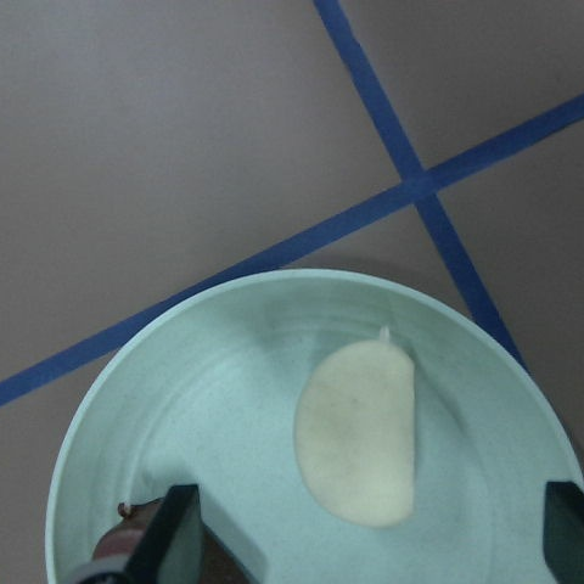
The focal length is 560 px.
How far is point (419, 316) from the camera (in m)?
0.210
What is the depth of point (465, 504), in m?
0.218
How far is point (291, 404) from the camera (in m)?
0.228
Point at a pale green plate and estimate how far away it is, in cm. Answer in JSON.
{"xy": [192, 404], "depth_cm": 23.2}
